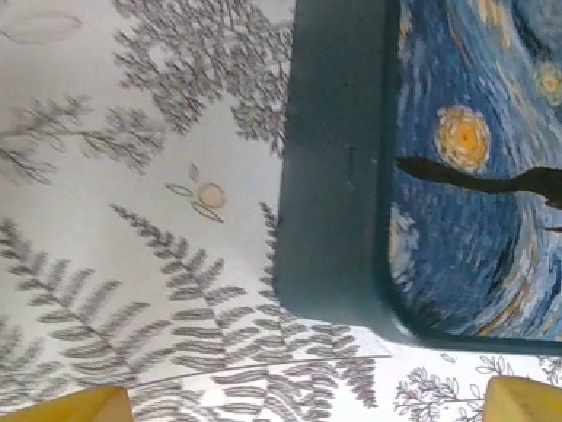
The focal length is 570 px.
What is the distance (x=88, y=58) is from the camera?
166mm

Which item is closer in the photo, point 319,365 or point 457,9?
point 457,9

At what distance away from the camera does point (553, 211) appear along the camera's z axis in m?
0.114

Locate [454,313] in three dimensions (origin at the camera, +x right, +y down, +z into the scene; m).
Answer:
(0.032, 0.019, 0.103)

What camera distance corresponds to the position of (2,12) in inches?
6.31

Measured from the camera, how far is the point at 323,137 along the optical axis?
13.9 centimetres

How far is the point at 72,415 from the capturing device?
0.082 metres

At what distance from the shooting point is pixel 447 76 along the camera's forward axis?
11.1 cm

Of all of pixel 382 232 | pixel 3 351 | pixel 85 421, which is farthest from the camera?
pixel 3 351

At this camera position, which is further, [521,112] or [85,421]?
[521,112]

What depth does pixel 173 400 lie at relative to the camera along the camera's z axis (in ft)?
0.523

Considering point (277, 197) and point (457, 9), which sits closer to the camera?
point (457, 9)

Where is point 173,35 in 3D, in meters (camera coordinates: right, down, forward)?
(-0.033, -0.054, 0.174)

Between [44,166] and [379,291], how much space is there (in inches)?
4.10

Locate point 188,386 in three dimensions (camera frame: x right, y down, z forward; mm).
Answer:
(-26, 49, 161)

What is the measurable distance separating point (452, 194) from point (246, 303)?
3.21 inches

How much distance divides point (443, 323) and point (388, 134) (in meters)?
0.036

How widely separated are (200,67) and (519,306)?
0.116 m

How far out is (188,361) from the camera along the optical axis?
16.2cm

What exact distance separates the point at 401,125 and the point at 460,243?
0.98 inches

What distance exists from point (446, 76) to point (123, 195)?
9.6 cm

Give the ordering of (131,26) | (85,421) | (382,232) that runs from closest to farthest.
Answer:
(85,421) → (382,232) → (131,26)

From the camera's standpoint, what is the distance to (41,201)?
156 mm
